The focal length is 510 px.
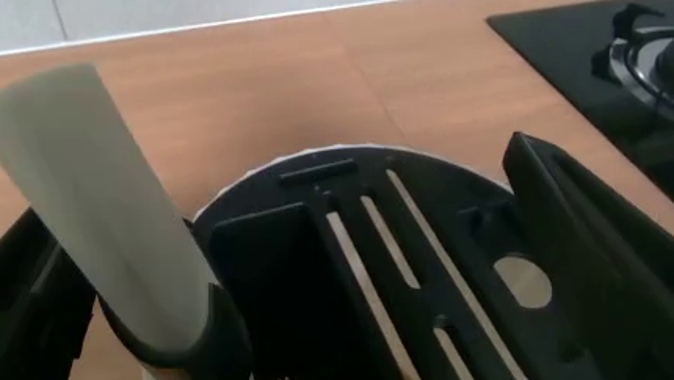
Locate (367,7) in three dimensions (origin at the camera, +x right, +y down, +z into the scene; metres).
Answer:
(0.038, -0.238, 0.657)

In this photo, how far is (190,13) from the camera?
22.89 inches

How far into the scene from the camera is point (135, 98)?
0.479 metres

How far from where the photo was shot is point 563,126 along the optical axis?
53.1 cm

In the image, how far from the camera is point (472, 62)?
594 millimetres

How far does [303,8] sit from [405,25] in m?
0.129

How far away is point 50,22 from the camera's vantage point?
20.84 inches

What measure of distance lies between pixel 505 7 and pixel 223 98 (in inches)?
16.66

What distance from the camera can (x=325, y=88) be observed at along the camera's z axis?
52.6 centimetres

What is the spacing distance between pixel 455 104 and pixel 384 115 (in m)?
0.080

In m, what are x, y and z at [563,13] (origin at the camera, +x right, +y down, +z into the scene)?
(0.298, -0.235, 0.693)

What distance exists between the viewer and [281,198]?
175 millimetres

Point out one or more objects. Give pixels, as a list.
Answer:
- pale-handled utensil [96,215]

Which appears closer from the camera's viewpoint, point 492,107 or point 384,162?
point 384,162

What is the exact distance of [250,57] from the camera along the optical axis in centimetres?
54.7

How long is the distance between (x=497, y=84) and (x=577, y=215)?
502 millimetres

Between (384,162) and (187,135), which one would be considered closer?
(384,162)

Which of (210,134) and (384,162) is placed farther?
(210,134)
